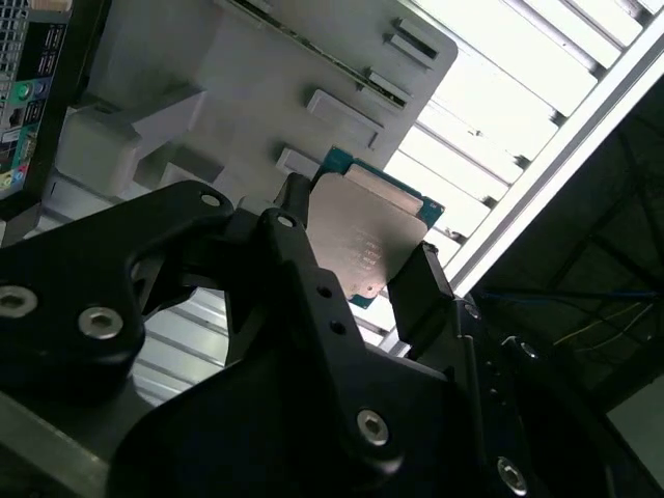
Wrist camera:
Prompt: Farther one, the point at (118, 410) or the point at (278, 116)?
Response: the point at (278, 116)

Prompt: Give the depth of the point at (380, 83) relative to the camera.
Response: 0.272m

Prompt: Please tell me the depth of the point at (285, 136) as seen from the camera.
Response: 0.307m

Prompt: Which sits further from the lens, the point at (540, 322) or the point at (218, 125)?
Response: the point at (540, 322)

Prompt: What's the camera depth reading for the point at (303, 150)?
Response: 0.311m

